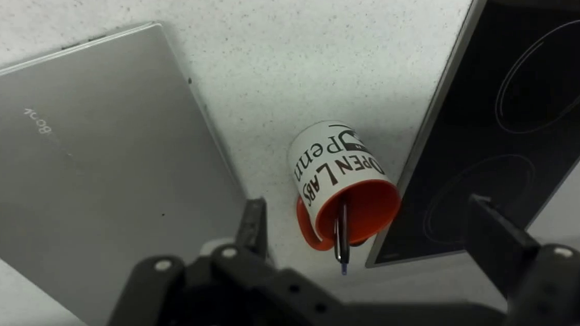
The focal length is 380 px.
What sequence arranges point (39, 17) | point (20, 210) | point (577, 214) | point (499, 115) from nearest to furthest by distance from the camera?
1. point (39, 17)
2. point (20, 210)
3. point (499, 115)
4. point (577, 214)

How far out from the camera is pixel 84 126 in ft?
0.999

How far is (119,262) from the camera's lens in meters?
0.411

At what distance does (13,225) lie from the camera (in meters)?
0.345

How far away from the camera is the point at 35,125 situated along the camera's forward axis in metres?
0.294

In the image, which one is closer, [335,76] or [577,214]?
[335,76]

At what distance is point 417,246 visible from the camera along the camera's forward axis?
586mm

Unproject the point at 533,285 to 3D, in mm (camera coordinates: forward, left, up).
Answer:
(91, -59, -30)

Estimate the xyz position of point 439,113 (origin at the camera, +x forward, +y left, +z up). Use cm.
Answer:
(42.3, -16.7, 5.5)

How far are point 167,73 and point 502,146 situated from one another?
1.384ft

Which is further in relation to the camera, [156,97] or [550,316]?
[156,97]

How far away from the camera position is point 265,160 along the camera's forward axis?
40.4 centimetres

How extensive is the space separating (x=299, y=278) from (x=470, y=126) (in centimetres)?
41.8

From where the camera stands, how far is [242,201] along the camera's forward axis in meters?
0.416

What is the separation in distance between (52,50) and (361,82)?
10.38 inches

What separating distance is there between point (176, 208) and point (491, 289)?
559mm

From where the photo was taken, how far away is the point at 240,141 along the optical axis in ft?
1.248

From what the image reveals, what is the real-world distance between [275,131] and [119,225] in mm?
182

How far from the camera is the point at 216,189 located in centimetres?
38.9

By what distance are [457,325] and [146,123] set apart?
288 mm

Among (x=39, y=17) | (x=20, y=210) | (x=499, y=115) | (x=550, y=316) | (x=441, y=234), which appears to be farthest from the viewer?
(x=441, y=234)

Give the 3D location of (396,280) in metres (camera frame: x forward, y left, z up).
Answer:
(0.642, -0.182, -0.201)

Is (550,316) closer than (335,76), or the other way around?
(550,316)
